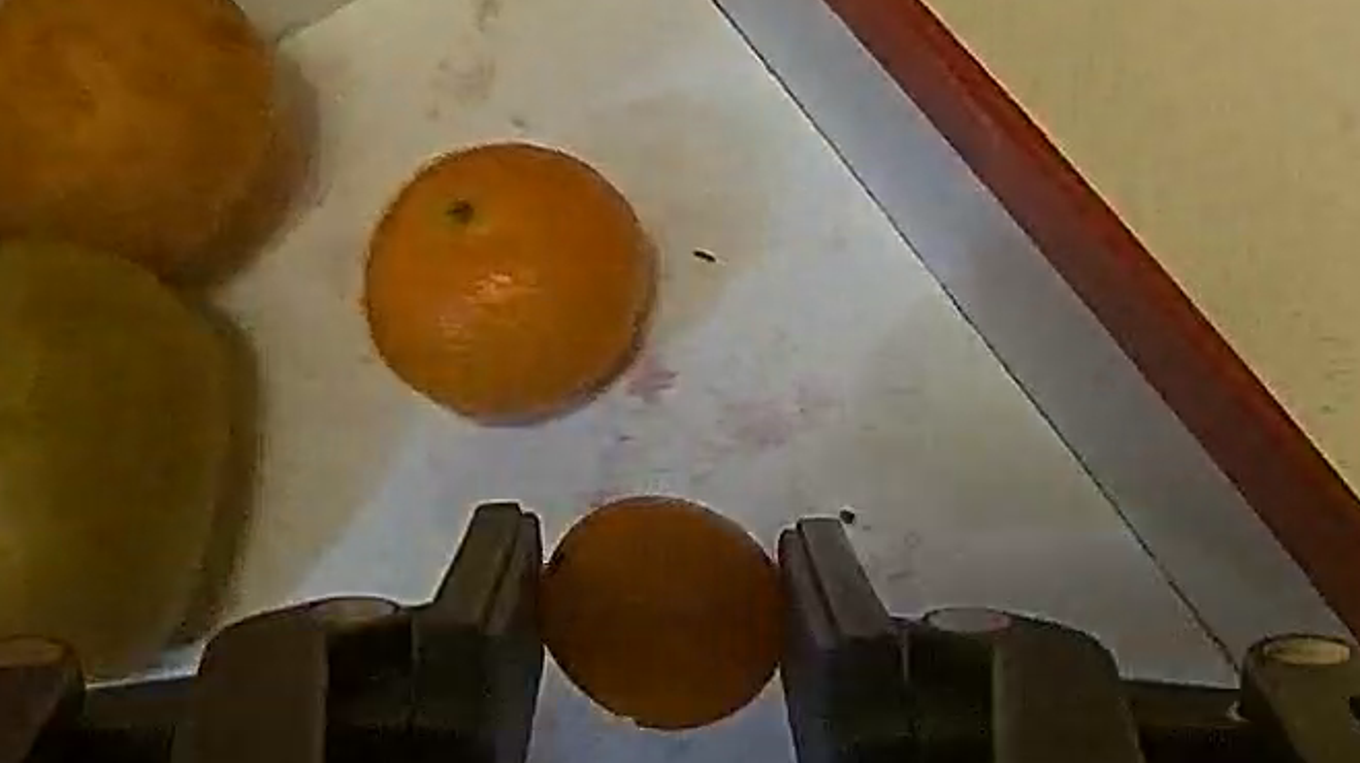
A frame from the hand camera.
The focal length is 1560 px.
(1) If the robot must leave behind whichever item appears nearer the top of the photo, which of the green fruit located at (54, 415) or the small orange fruit located at (512, 277) does it take?
Solution: The green fruit.
(2) After applying np.flipud to the image, which would appear higher, the small orange fruit located at (512, 277) or the green fruit located at (54, 415)?
Solution: The green fruit.
(3) If the green fruit located at (54, 415) were turned to face away from the small orange fruit located at (512, 277), which way would it face in the image, left or right?
Solution: Left.
(4) If you stood in front of the camera, facing it, which way, left or right, would you turn your head to look straight at the green fruit located at (54, 415)?
Solution: Right.
